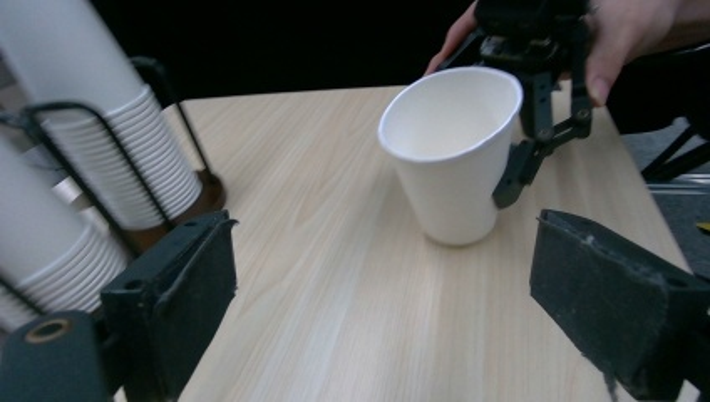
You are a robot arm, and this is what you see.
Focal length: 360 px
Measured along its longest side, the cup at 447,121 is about 11.3 cm.
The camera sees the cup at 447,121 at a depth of 25.4 cm.
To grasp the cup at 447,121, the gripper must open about 7.2 cm.
